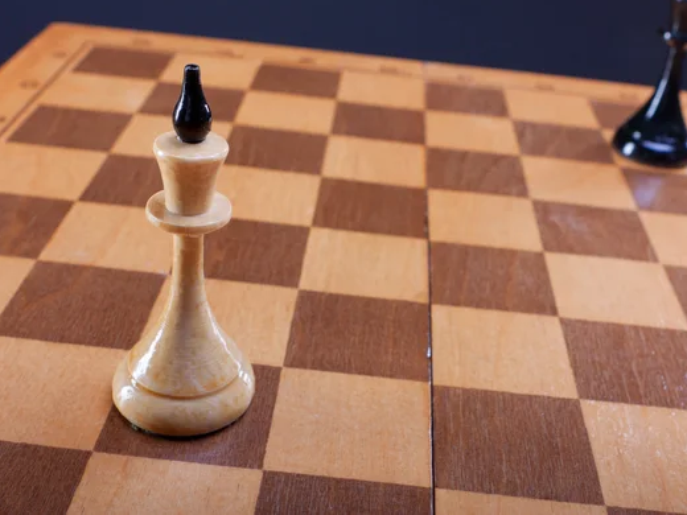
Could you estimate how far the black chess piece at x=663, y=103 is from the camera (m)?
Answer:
Roughly 0.606m from the viewpoint.
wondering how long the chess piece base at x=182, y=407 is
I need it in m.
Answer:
About 0.039m.
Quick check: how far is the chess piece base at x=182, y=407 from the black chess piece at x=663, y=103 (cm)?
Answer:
It comes to 31.3cm.
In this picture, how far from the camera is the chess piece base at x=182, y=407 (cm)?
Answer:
Somewhere near 37.9cm.
